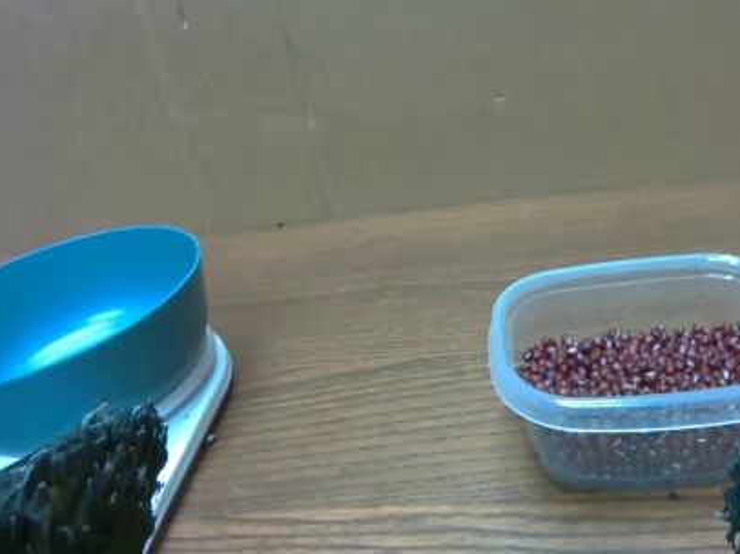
The fingertips would draw even with the white scale at column 188, row 407 after a forward move of 8.2 inches.
To bring the tool in line with the blue bowl at column 70, row 328, nudge it left.
In the gripper's forward direction, the gap from the tips to the blue bowl at column 70, row 328 measures 10.5 inches.
The left/right displacement of the white scale at column 188, row 407 relative to the tool tip is 6.5 inches to the left.
